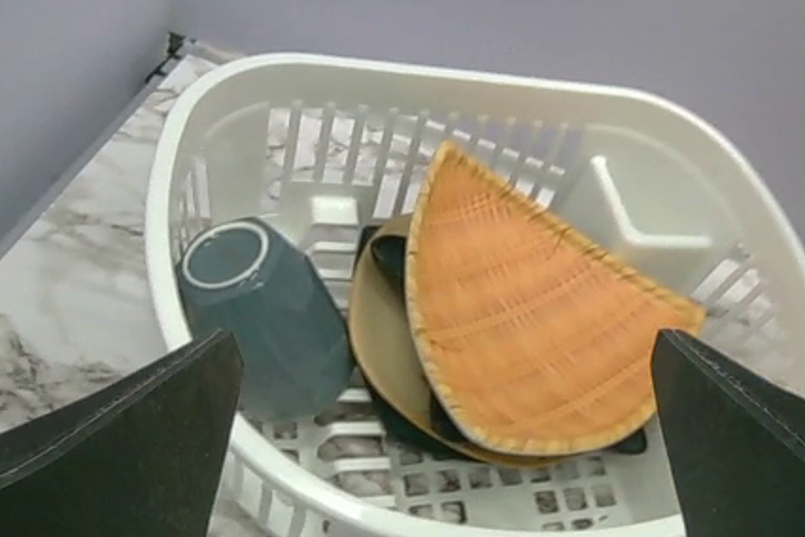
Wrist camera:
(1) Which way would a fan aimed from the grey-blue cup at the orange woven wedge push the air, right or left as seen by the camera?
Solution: right
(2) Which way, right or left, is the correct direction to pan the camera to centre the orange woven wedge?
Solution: right
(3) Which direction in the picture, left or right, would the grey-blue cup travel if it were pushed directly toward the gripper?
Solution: right
